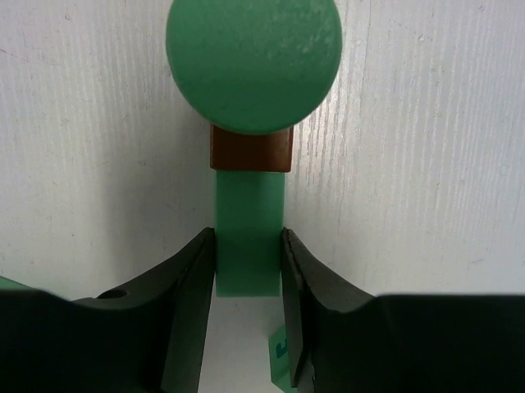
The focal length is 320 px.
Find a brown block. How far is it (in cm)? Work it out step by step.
Pixel: (251, 149)
Edges: (210, 147), (291, 149)
Span in the image = sqrt((291 - 210)^2 + (149 - 147)^2) = 81 px
Actual span: about 2.9 cm
Depth = focal length * actual span / span in the image = 320 * 2.9 / 81 = 11.5 cm
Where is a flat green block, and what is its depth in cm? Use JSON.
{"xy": [248, 205], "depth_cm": 13.3}
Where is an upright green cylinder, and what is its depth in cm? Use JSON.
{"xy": [253, 61], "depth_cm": 5.1}
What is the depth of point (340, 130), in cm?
14.3
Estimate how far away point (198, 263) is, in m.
0.106
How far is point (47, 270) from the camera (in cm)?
15.4
